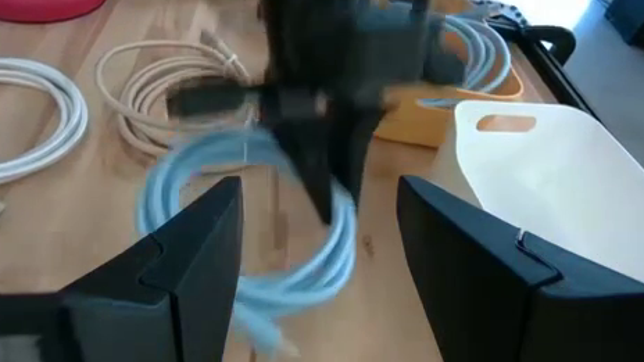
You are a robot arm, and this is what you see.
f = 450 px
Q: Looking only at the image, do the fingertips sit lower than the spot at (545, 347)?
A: No.
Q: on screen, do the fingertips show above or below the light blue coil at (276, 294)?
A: Above.
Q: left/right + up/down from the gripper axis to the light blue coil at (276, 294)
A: 1.6 cm to the left, then 9.4 cm down.
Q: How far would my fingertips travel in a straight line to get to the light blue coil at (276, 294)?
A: Around 12.1 cm.
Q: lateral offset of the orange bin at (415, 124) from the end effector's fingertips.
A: 10.5 cm to the right.
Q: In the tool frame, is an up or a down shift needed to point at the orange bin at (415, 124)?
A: Down.
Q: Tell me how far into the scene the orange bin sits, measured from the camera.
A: Around 41.4 cm.
